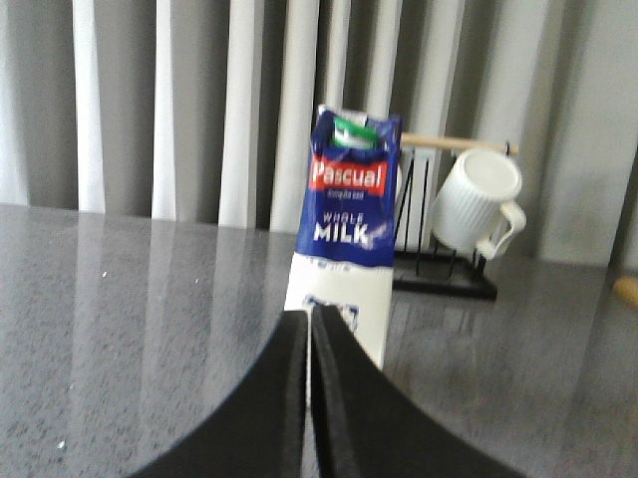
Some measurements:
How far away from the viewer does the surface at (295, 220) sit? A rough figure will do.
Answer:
~777 millimeters.
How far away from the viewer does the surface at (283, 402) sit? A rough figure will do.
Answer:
~75 millimeters.
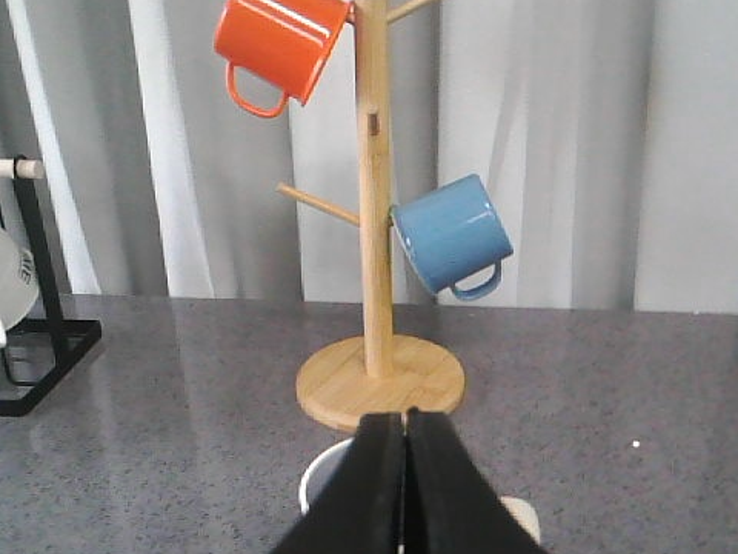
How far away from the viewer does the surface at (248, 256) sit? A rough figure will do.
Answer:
~751 millimeters.
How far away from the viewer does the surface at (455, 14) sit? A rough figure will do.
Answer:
~600 millimeters.
